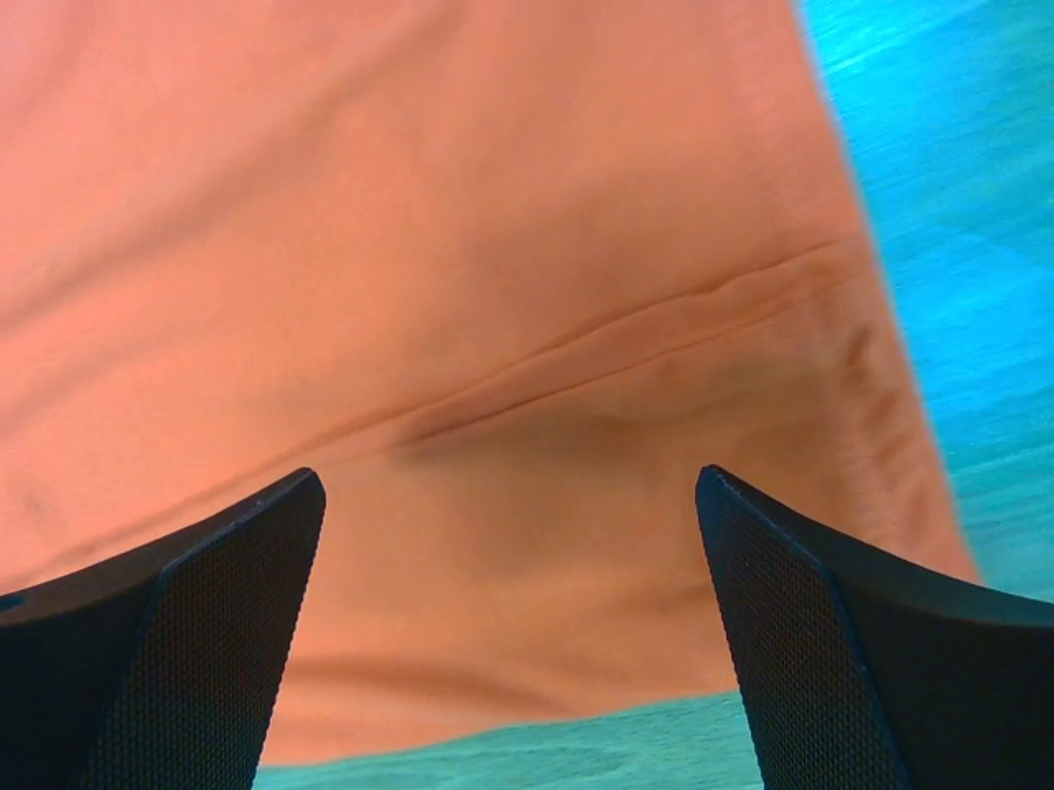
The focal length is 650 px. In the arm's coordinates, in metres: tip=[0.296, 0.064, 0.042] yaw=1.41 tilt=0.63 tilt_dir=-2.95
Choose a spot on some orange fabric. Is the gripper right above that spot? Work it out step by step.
Orange fabric: pixel (503, 264)
Going straight down, the gripper lands at: (534, 443)
Error right in the picture ≈ -0.008 m
Error up in the picture ≈ 0.047 m
Picture right, in the arm's axes = (cos(yaw), sin(yaw)) = (cos(1.41), sin(1.41)) = (0.160, 0.987)
Picture up, in the arm's axes = (-sin(yaw), cos(yaw)) = (-0.987, 0.160)
Move = error right × picture right + error up × picture up = -0.008 × (0.160, 0.987) + 0.047 × (-0.987, 0.160) = (-0.048, 0.000) m
Goal = tip + move = (0.296, 0.064) + (-0.048, 0.000) = (0.248, 0.064) m
Length of the move = √((-0.048)² + 0.000²) = 0.048 m
Lined up (within 0.02 m)? 0.048 ≥ 0.02, so no
